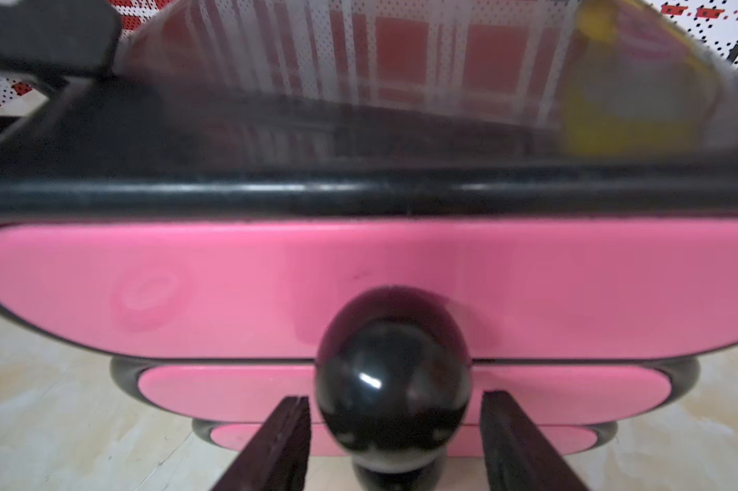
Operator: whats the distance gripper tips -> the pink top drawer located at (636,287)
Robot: I estimate 2.6 inches.
